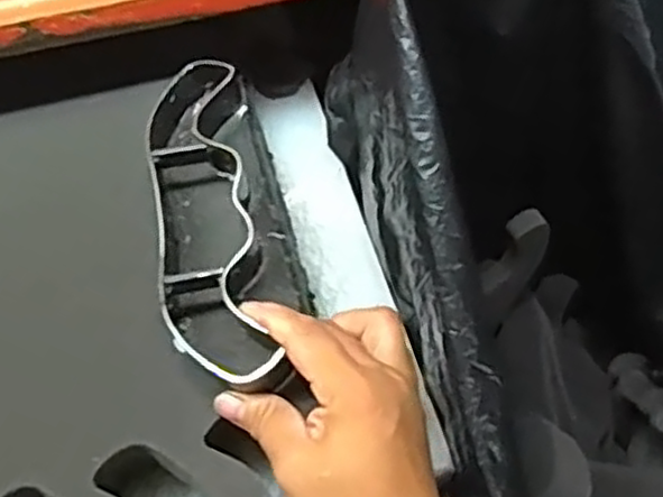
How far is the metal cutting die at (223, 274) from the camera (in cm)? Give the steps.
Endpoints: (189, 63), (246, 392)
Physical span ≈ 19.4 cm
Apparent span = √((246 - 189)² + (392 - 63)²) = 334 px
Focal length ≈ 790 px
Distance = focal length × physical span / apparent span = 790 × 19.4 / 334 = 45.9 cm
